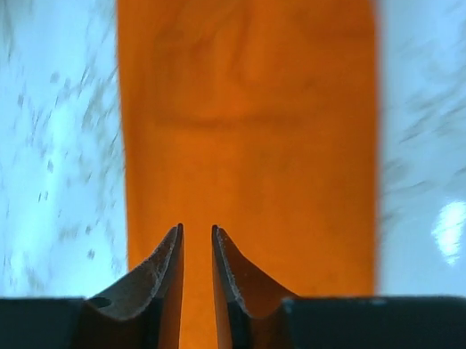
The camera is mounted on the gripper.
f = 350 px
Operator: How deep is the orange cloth seen at (248, 68) relative to the fingertips, in the gripper's pointing direction? [cm]
Robot: 14.3
Operator: Is the orange cloth seen at (248, 68) on the gripper's right or left side?
Robot: right
